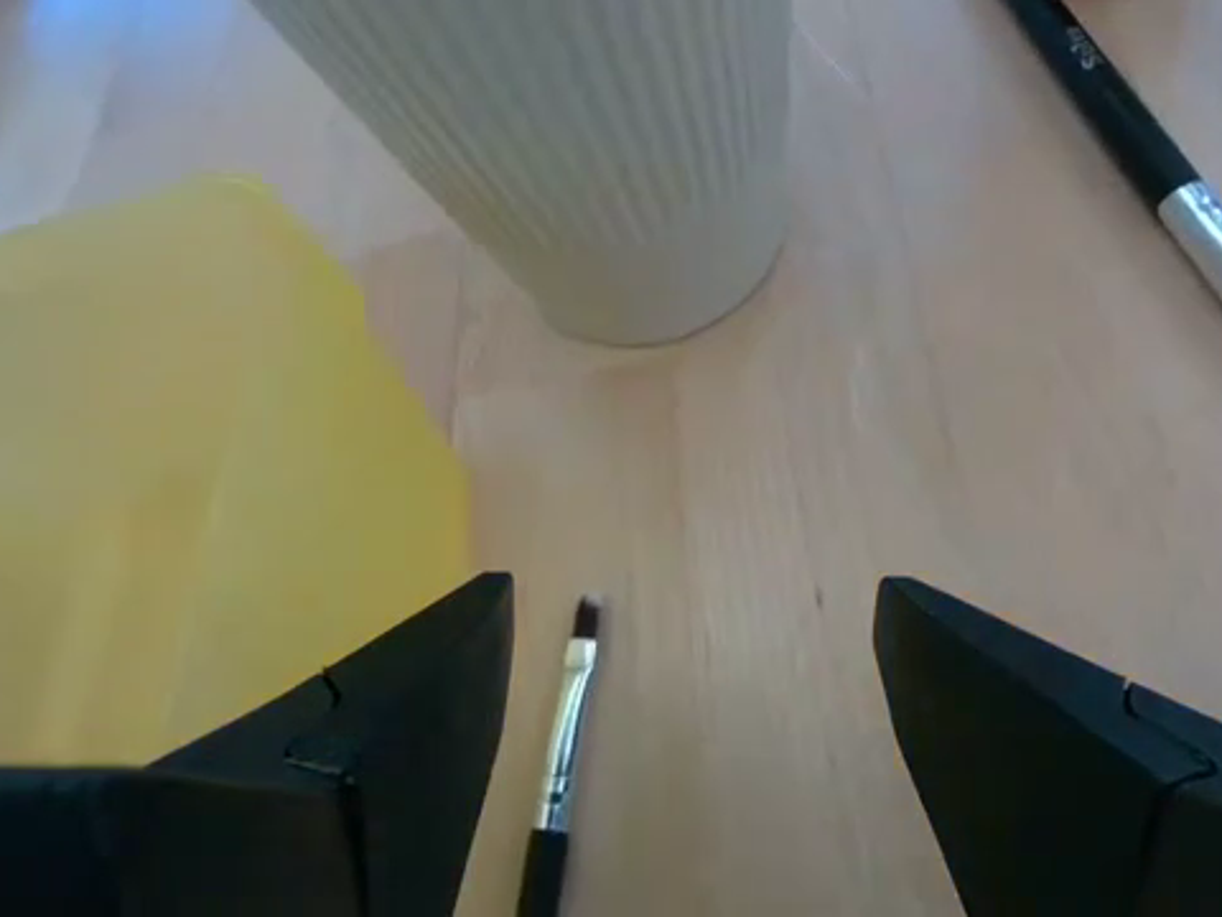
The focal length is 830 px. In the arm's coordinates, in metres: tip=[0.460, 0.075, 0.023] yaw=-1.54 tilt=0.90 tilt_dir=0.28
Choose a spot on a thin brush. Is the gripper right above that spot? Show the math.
Thin brush: pixel (566, 727)
Going straight down, the gripper lands at: (732, 665)
Gap right in the image ≈ -0.028 m
Gap up in the image ≈ -0.008 m
Image right, in the arm's axes = (cos(yaw), sin(yaw)) = (cos(-1.54), sin(-1.54)) = (0.031, -1.000)
Image up, in the arm's axes = (-sin(yaw), cos(yaw)) = (1.000, 0.031)
Move = gap right · image right + gap up · image up = -0.028 · (0.031, -1.000) + (-0.008) · (1.000, 0.031) = (-0.009, 0.028) m
Goal = tip + move = (0.460, 0.075) + (-0.009, 0.028) = (0.451, 0.103) m
Distance to move = √((-0.009)² + 0.028²) = 0.029 m
Lined up (within 0.02 m)? 0.029 ≥ 0.02, so no
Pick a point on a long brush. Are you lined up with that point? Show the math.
Long brush: pixel (1220, 230)
Going straight down, the gripper lands at: (732, 665)
Gap right in the image ≈ 0.086 m
Gap up in the image ≈ 0.060 m
Image right, in the arm's axes = (cos(yaw), sin(yaw)) = (cos(-1.54), sin(-1.54)) = (0.031, -1.000)
Image up, in the arm's axes = (-sin(yaw), cos(yaw)) = (1.000, 0.031)
Move = gap right · image right + gap up · image up = 0.086 · (0.031, -1.000) + 0.060 · (1.000, 0.031) = (0.063, -0.084) m
Goal = tip + move = (0.460, 0.075) + (0.063, -0.084) = (0.523, -0.009) m
Distance to move = √(0.063² + (-0.084)²) = 0.105 m
Lined up (within 0.02 m)? 0.105 ≥ 0.02, so no
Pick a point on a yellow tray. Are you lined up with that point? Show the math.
Yellow tray: pixel (98, 485)
Going straight down, the gripper lands at: (732, 665)
Gap right in the image ≈ -0.142 m
Gap up in the image ≈ 0.051 m
Image right, in the arm's axes = (cos(yaw), sin(yaw)) = (cos(-1.54), sin(-1.54)) = (0.031, -1.000)
Image up, in the arm's axes = (-sin(yaw), cos(yaw)) = (1.000, 0.031)
Move = gap right · image right + gap up · image up = -0.142 · (0.031, -1.000) + 0.051 · (1.000, 0.031) = (0.047, 0.144) m
Goal = tip + move = (0.460, 0.075) + (0.047, 0.144) = (0.507, 0.219) m
Distance to move = √(0.047² + 0.144²) = 0.151 m
Lined up (within 0.02 m)? 0.151 ≥ 0.02, so no
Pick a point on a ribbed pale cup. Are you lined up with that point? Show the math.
Ribbed pale cup: pixel (556, 154)
Going straight down, the gripper lands at: (732, 665)
Gap right in the image ≈ -0.008 m
Gap up in the image ≈ 0.054 m
Image right, in the arm's axes = (cos(yaw), sin(yaw)) = (cos(-1.54), sin(-1.54)) = (0.031, -1.000)
Image up, in the arm's axes = (-sin(yaw), cos(yaw)) = (1.000, 0.031)
Move = gap right · image right + gap up · image up = -0.008 · (0.031, -1.000) + 0.054 · (1.000, 0.031) = (0.054, 0.010) m
Goal = tip + move = (0.460, 0.075) + (0.054, 0.010) = (0.514, 0.085) m
Distance to move = √(0.054² + 0.010²) = 0.055 m
Lined up (within 0.02 m)? 0.055 ≥ 0.02, so no
